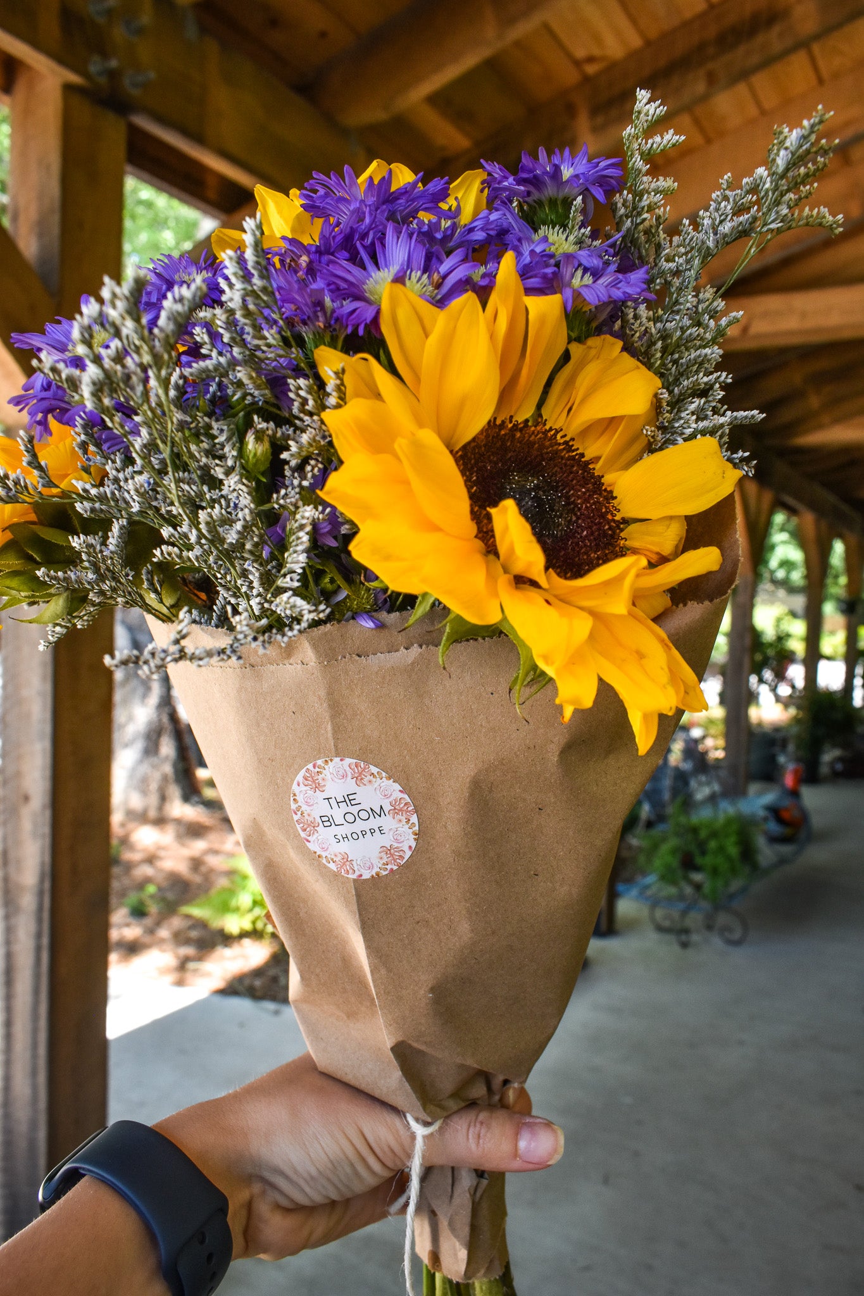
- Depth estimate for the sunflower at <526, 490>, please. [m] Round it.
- It's roughly 0.42 m from the lens.
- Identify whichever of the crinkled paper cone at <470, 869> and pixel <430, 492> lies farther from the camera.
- The crinkled paper cone at <470, 869>, it's more distant.
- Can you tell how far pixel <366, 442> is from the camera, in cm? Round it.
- It's roughly 40 cm from the lens.
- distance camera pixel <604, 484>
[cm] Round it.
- Roughly 43 cm.
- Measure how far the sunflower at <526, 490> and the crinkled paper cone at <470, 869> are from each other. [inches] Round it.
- About 6 in, straight-line.
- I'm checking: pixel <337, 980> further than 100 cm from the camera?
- No.
